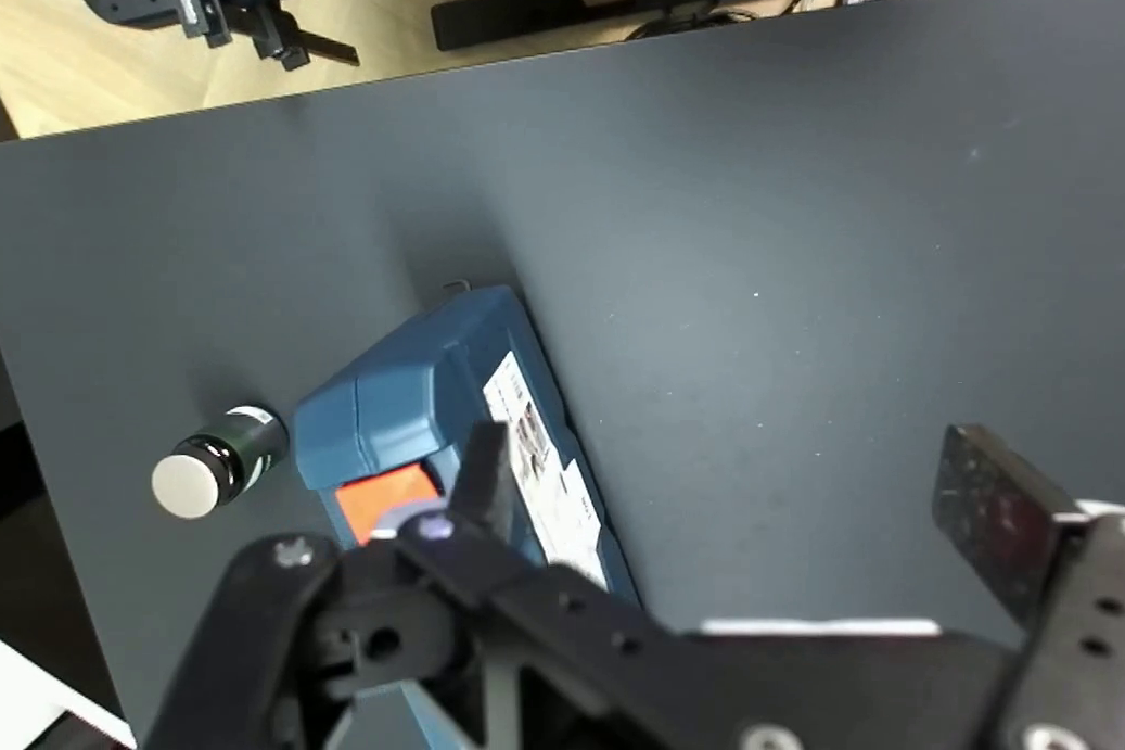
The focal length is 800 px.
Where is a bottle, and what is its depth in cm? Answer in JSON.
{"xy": [216, 464], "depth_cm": 64.5}
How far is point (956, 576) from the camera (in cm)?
71.8
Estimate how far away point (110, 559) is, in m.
0.80
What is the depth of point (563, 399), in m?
0.70
